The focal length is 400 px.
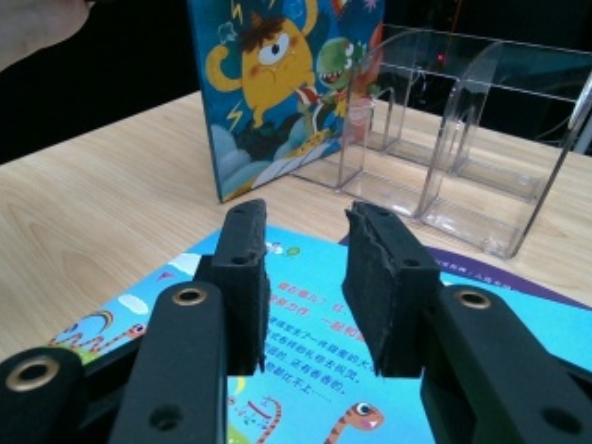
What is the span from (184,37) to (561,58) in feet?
3.924

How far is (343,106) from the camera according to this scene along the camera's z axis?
0.436 m

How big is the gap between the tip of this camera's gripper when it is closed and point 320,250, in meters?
0.166

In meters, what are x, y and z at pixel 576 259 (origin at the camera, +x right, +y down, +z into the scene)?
(0.223, 0.030, 0.331)

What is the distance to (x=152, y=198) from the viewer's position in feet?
1.263

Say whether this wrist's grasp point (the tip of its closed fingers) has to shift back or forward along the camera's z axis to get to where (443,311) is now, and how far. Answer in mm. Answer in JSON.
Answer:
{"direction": "back", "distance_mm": 42}

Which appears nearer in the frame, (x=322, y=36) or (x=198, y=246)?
(x=198, y=246)

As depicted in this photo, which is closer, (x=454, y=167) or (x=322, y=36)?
(x=322, y=36)

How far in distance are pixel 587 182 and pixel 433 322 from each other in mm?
448

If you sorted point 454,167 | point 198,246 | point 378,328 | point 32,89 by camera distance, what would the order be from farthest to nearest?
point 32,89 → point 454,167 → point 198,246 → point 378,328

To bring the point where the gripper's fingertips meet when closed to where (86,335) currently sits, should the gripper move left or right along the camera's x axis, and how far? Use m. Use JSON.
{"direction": "left", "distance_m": 0.131}

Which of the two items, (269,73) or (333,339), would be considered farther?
(269,73)

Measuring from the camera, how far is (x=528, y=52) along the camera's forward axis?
13.69 inches

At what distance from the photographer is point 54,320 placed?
0.876ft

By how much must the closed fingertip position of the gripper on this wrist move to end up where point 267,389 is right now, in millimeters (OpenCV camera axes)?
(-16, 69, 67)

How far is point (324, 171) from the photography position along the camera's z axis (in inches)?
16.82

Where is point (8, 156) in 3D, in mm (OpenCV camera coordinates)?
(-750, -171, 1002)

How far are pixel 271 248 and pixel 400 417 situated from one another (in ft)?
0.487

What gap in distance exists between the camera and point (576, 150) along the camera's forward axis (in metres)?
1.615

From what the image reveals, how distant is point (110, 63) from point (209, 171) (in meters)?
0.909

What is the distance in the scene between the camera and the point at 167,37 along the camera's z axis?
122.6 cm

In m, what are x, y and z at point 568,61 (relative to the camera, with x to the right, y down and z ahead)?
(0.219, -0.129, 0.333)

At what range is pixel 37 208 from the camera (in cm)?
36.8

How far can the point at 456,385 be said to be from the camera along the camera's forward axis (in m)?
0.070

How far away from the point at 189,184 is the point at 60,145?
0.639 ft

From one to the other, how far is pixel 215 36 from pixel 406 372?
28.7 centimetres

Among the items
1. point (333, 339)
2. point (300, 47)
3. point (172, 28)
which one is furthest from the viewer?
point (172, 28)
